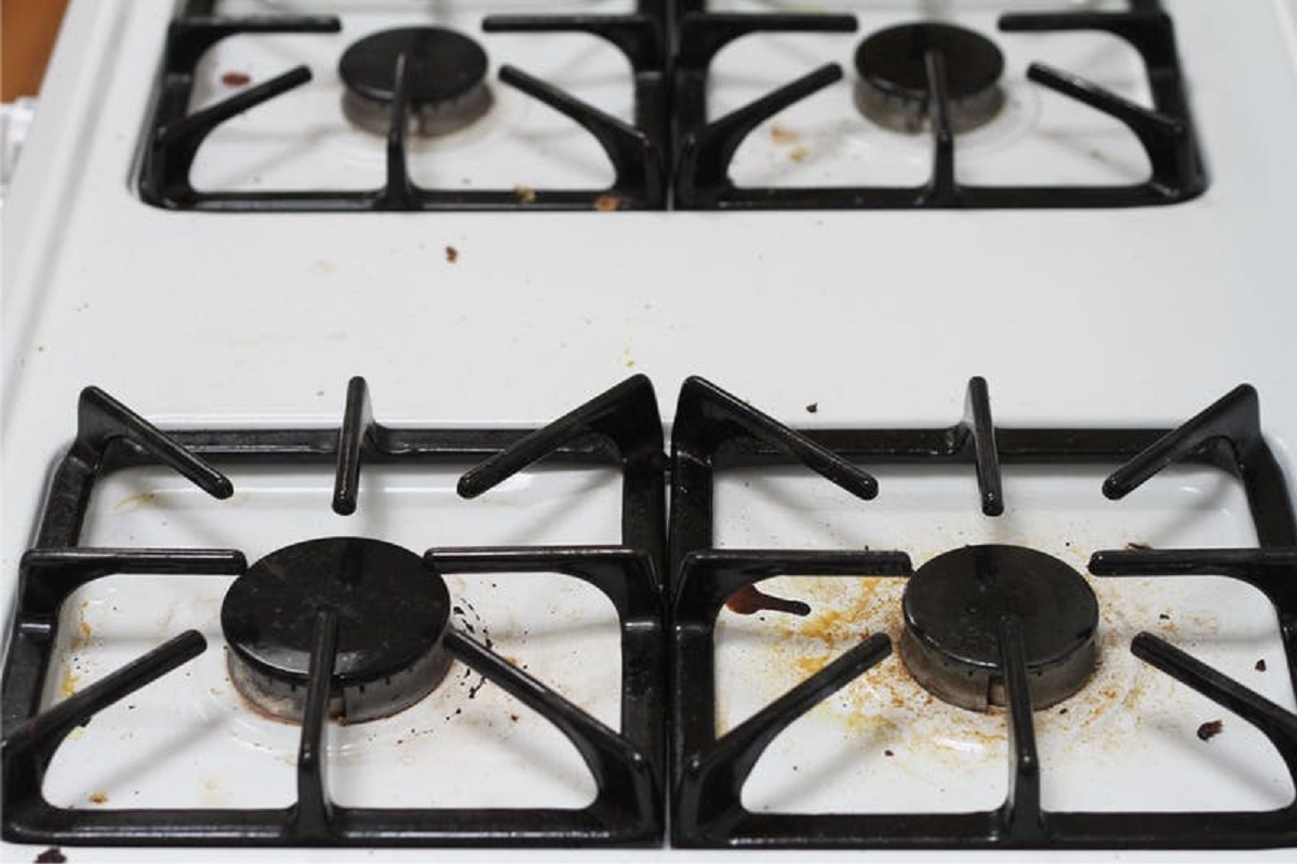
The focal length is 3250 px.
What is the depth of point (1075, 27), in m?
1.736
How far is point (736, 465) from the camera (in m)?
1.491
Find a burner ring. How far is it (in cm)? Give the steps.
Location: (365, 628)
Edge pixels: (223, 630), (446, 625)
Apparent size = sqrt((446 - 223)^2 + (630 - 625)^2) = 223 px
Actual size: about 9.4 cm
Distance = focal length * actual size / apparent size = 3250 * 9.4 / 223 = 137.0 cm
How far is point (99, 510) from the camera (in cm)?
147.3
